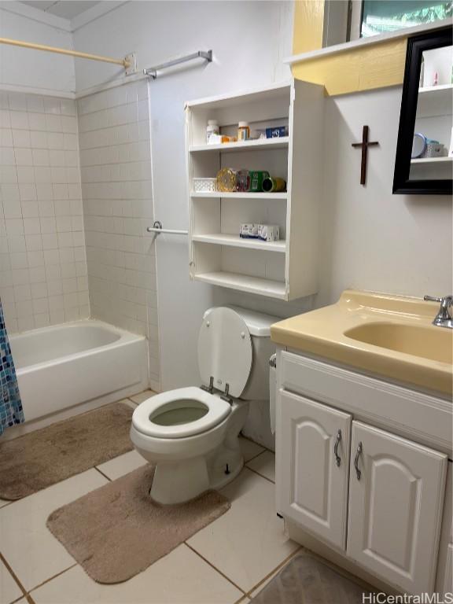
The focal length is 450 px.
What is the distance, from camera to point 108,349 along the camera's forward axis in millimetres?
2771

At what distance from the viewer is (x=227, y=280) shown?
6.96 ft

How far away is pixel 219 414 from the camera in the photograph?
6.31 ft

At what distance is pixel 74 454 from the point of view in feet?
7.57

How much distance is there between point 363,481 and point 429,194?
981 millimetres

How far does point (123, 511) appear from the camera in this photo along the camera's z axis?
1898 mm

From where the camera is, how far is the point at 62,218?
320 cm

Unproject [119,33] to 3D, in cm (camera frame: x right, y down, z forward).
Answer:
(-63, -160, 266)

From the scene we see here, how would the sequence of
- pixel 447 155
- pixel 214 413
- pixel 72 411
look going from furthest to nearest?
pixel 72 411 > pixel 214 413 > pixel 447 155

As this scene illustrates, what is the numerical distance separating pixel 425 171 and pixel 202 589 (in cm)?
163

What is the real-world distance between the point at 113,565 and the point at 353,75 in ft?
6.59

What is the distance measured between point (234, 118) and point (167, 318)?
1234mm

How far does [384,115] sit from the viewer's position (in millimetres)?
1641

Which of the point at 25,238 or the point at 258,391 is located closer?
the point at 258,391

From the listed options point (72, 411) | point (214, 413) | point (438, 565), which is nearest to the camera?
point (438, 565)

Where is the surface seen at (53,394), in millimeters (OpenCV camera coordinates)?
(-986, 525, 2549)

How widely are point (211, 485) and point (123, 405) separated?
0.99m

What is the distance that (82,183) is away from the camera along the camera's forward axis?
3.23m

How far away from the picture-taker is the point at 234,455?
2.17 metres

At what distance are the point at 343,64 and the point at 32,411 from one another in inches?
89.1

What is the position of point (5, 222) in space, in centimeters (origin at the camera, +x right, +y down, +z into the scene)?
(-145, -52, 295)

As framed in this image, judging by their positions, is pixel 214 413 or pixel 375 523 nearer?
pixel 375 523

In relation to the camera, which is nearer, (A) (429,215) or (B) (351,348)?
(B) (351,348)
